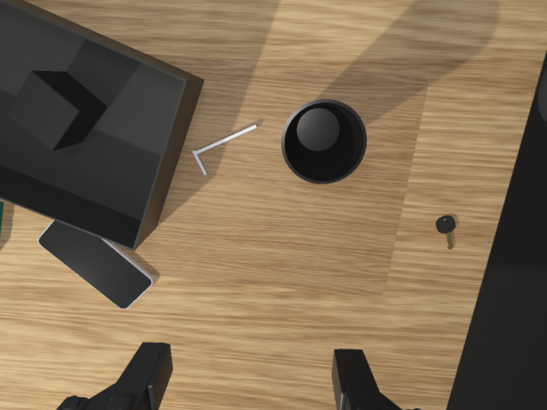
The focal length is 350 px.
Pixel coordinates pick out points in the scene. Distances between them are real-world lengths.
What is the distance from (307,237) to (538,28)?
13.06 inches

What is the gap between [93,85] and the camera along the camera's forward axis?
402 mm

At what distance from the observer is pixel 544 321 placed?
59.21 inches

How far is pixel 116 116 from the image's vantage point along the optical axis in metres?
0.413

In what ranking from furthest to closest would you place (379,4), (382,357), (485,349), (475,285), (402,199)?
(485,349), (382,357), (475,285), (402,199), (379,4)

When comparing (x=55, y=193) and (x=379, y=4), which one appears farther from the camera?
(x=55, y=193)

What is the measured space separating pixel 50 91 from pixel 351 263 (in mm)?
394

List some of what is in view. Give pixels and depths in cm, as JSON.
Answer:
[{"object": "bin", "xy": [116, 144], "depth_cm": 42.4}, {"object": "cup", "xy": [324, 141], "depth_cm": 40.6}, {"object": "block", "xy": [55, 108], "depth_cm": 35.7}, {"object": "phone", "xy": [97, 263], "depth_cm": 47.7}, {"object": "hex key", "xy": [220, 143], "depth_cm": 41.3}]

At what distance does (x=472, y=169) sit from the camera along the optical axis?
0.411m

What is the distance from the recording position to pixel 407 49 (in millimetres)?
372

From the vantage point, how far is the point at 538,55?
14.44 inches

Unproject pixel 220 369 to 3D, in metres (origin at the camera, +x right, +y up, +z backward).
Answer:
(-0.081, -0.252, -0.538)

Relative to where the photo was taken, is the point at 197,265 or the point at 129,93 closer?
the point at 129,93

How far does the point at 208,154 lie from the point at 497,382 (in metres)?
1.867

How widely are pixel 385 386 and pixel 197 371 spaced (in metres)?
0.288

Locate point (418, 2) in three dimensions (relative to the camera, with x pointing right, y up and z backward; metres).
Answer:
(0.147, 0.206, -0.357)

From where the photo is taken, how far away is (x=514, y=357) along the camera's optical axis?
5.173 ft

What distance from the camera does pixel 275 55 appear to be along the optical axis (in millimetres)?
382
